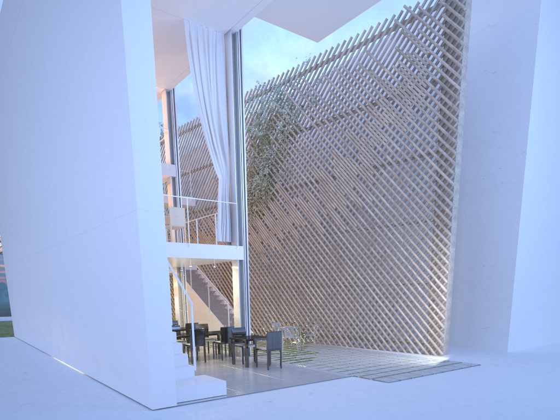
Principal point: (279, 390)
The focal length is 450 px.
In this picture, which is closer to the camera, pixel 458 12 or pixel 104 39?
pixel 104 39

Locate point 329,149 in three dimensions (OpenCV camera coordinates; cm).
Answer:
(72, -350, 652)

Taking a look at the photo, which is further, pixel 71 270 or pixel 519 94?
pixel 519 94

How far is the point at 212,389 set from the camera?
3633mm

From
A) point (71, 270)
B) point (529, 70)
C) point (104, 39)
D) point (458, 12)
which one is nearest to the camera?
point (104, 39)

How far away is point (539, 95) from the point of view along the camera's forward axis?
551 cm

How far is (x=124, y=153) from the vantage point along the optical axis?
119 inches

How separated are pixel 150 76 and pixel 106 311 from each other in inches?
70.2

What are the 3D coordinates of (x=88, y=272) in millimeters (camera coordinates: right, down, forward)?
(-1757, -1093, 4136)

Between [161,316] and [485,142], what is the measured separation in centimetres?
525

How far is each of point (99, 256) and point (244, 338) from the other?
180 cm

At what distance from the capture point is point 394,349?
257 inches

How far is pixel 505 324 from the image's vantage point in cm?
605

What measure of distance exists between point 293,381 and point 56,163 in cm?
325

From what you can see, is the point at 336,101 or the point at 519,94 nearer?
the point at 519,94

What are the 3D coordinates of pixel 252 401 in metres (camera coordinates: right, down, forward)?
(-0.22, 0.08, 3.55)

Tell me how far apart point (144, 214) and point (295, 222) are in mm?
4614

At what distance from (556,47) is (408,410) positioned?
18.3 feet

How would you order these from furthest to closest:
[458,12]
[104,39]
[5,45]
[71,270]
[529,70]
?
1. [5,45]
2. [529,70]
3. [458,12]
4. [71,270]
5. [104,39]

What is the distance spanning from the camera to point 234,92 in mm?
5309

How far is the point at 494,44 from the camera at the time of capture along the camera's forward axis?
18.6 feet

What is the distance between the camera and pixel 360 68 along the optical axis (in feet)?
19.8

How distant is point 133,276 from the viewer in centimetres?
322
